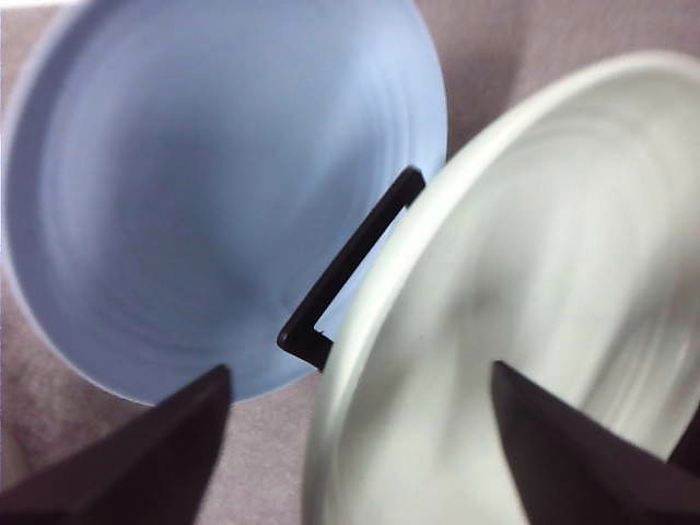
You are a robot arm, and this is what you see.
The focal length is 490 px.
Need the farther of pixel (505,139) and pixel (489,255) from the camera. Pixel (489,255)
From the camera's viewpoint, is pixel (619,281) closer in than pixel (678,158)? No
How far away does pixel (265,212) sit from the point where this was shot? 23.3cm
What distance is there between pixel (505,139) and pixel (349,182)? 15.6cm
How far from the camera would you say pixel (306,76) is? 21.5cm
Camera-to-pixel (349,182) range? 24.9cm
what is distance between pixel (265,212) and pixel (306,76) 6.4cm
